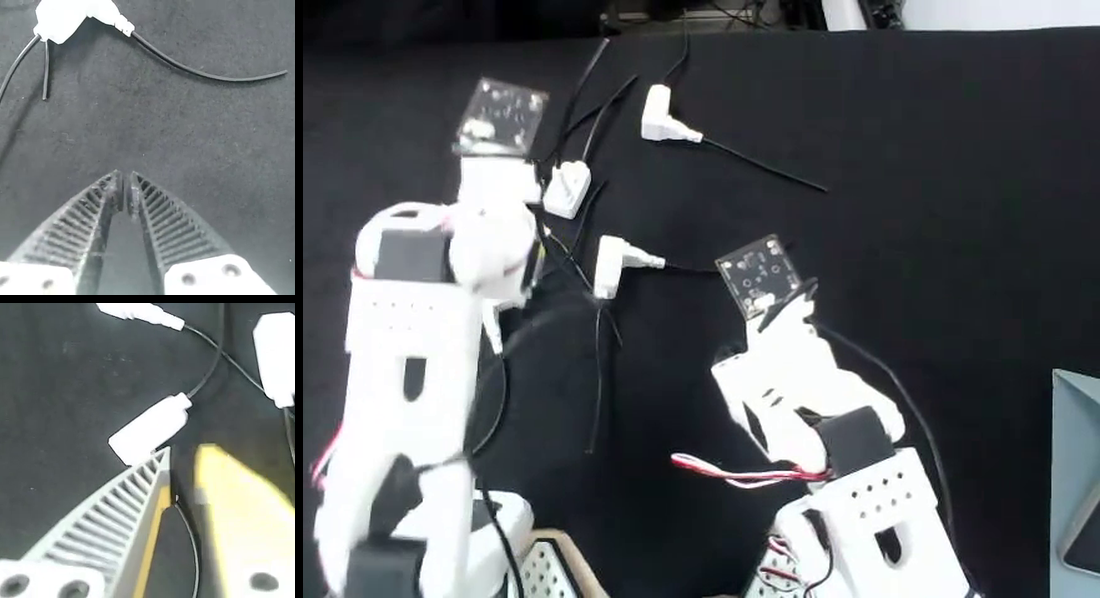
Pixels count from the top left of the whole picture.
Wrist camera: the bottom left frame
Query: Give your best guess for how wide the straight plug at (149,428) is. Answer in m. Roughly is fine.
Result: Something like 0.02 m.
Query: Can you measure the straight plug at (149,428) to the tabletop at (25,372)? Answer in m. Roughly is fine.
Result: Close to 0.11 m.
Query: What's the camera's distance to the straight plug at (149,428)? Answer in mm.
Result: The straight plug at (149,428) sits about 226 mm away.
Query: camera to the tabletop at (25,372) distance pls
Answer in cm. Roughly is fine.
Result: Maybe 27 cm.
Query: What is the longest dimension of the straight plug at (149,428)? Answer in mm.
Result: I'd guess 57 mm.
